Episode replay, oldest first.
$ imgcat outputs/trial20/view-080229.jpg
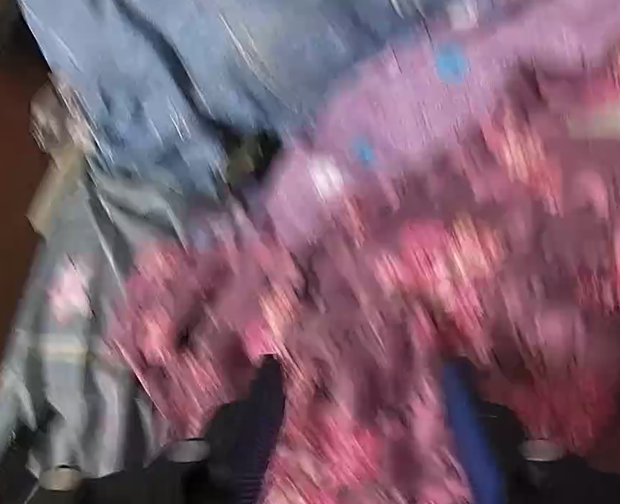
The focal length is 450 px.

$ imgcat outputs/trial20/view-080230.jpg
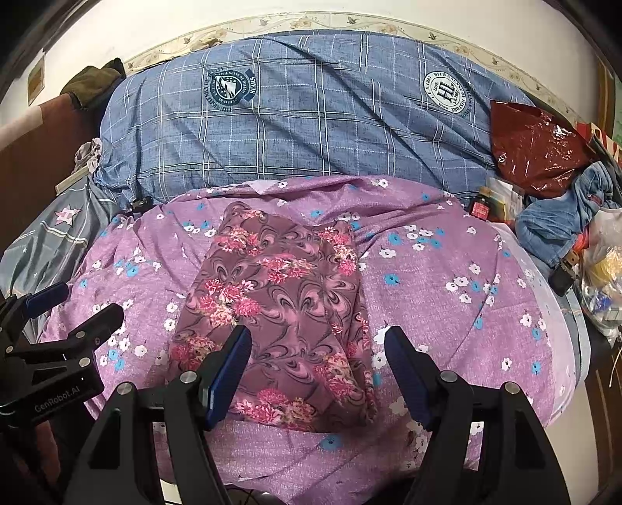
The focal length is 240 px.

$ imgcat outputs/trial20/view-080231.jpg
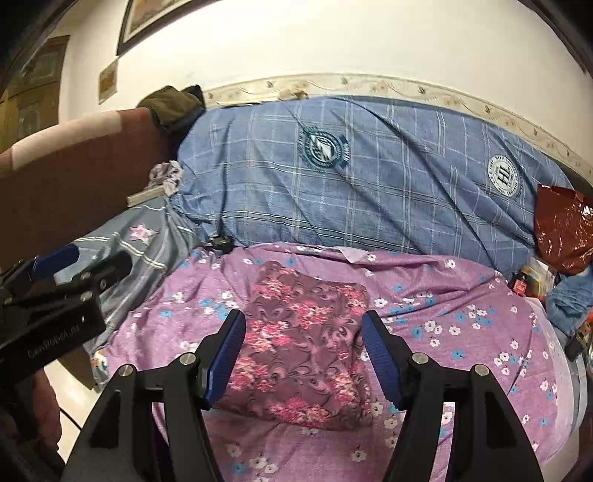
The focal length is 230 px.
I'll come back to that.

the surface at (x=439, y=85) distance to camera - 54 cm
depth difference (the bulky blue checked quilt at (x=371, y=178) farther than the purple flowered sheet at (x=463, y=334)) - 20 cm
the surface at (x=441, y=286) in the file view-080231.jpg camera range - 42 cm
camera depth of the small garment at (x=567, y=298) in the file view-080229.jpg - 15 cm
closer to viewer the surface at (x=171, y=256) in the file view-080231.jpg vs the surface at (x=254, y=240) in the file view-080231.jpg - the surface at (x=171, y=256) in the file view-080231.jpg
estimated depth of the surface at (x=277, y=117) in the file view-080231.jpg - 56 cm
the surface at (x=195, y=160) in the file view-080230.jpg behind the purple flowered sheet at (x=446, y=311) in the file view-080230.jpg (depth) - 22 cm
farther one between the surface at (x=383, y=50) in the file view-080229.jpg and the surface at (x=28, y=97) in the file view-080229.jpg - the surface at (x=28, y=97) in the file view-080229.jpg
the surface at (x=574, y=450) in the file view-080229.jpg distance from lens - 12 cm
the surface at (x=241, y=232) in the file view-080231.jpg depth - 64 cm
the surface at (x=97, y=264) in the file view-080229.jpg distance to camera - 44 cm
